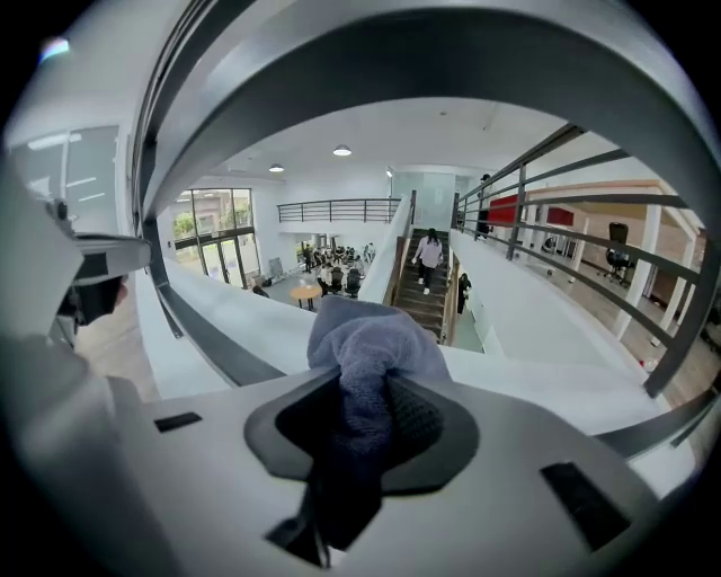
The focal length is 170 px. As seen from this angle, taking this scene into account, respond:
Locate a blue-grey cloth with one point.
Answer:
(377, 337)

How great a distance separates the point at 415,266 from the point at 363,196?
388.6 cm

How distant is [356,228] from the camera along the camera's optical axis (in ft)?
22.073

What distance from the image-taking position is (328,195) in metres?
7.018

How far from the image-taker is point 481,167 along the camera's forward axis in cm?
418.5

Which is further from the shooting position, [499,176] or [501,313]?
[499,176]

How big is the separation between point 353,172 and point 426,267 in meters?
5.035

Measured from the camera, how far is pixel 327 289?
22.289 feet

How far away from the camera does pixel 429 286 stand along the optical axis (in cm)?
433.9

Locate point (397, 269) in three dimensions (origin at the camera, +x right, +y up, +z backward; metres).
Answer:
(0.964, 0.415, -4.337)

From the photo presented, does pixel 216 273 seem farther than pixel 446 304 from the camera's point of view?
Yes

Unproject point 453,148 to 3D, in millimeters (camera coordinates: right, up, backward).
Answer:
(3089, 4552, -4303)

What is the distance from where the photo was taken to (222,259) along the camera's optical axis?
21.192 ft

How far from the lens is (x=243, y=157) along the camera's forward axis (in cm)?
430.3

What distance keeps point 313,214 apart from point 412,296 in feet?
19.406

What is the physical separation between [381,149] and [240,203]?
21.537ft

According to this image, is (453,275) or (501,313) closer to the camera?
(501,313)

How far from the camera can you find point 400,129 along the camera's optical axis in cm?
452.8
